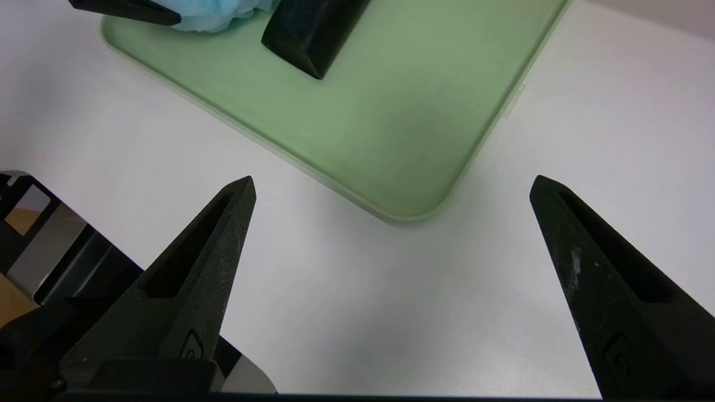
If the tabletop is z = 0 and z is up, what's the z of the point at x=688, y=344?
about 189 mm
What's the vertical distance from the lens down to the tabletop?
about 265 mm
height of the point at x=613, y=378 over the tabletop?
about 174 mm
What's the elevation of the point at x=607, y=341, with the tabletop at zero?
about 174 mm
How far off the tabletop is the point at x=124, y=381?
about 213 mm
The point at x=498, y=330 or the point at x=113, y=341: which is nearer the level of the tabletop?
the point at x=498, y=330
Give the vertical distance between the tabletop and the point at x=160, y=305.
about 200 mm
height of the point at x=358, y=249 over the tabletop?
about 0 mm
